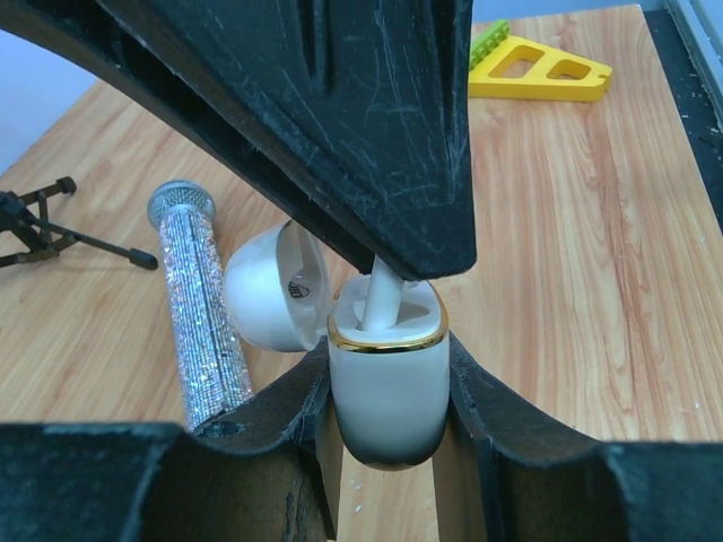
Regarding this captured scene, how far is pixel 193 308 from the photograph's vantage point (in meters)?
0.319

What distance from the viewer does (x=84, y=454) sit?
1.35 inches

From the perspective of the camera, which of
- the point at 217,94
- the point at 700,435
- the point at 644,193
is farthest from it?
the point at 644,193

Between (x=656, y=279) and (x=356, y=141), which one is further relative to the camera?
(x=656, y=279)

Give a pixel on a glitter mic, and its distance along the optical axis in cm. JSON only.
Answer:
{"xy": [197, 306], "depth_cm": 31.9}

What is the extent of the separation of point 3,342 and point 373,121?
1.438 feet

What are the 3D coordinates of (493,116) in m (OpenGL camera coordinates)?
(0.122, 0.142, -0.443)

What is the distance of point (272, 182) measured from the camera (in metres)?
0.092

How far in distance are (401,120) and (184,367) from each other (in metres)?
0.260

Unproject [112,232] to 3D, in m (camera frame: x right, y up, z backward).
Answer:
(-0.227, 0.036, -0.463)

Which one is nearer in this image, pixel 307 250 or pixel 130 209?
pixel 307 250

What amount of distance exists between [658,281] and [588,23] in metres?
0.362

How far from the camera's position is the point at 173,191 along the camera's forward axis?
0.394 m

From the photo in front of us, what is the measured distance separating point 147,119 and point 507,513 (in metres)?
0.640

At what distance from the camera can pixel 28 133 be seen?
0.620 metres

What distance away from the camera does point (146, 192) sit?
19.46 inches

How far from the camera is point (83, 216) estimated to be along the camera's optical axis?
0.492 m

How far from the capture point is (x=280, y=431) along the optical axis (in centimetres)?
7.3
